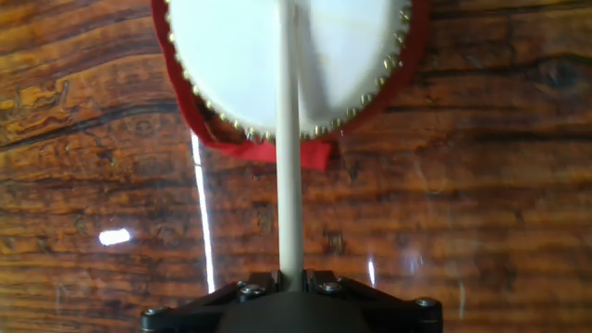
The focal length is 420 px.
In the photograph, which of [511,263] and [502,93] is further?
[511,263]

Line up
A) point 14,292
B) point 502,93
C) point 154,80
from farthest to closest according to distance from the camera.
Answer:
point 14,292 > point 154,80 > point 502,93

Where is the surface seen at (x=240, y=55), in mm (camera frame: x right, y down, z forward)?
(-37, -69, 271)

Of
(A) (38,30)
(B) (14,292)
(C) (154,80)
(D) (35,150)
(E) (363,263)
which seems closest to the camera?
(E) (363,263)

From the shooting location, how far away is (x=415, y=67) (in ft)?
1.082

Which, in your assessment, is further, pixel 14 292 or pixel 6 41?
pixel 14 292

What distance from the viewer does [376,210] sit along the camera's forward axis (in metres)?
0.388

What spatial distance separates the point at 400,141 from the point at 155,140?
0.256m

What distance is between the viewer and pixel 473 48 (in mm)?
331

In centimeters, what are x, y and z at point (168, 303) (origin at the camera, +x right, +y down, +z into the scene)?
(-15.4, 16.7, 49.7)

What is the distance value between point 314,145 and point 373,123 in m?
0.057

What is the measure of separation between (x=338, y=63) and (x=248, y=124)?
76 mm

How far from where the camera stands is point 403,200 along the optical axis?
1.237ft

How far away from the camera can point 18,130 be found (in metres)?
0.507

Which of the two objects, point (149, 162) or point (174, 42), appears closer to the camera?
point (174, 42)

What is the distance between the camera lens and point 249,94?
10.91 inches

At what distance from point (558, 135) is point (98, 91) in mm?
442

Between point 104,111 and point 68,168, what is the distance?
0.304ft

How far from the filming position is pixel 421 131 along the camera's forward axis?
0.358 m

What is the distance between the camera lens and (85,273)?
1.736 ft

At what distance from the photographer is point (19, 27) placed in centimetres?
46.9

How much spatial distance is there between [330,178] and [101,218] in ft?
0.948

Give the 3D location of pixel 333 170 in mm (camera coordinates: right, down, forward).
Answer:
(33, 8, 392)
